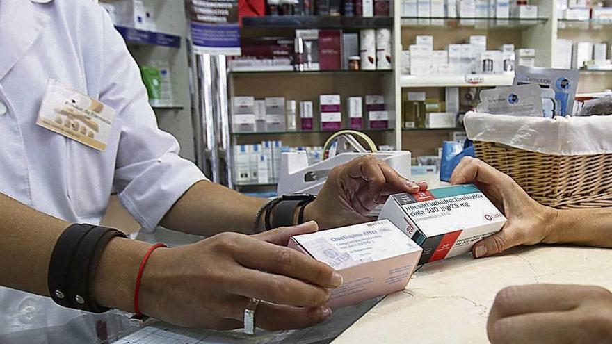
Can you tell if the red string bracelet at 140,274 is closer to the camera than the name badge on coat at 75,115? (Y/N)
Y
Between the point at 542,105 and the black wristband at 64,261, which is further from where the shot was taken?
point at 542,105
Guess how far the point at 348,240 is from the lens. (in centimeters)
57.6
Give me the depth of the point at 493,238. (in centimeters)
69.3
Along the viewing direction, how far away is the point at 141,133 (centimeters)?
93.6
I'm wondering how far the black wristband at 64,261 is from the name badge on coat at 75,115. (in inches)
13.0
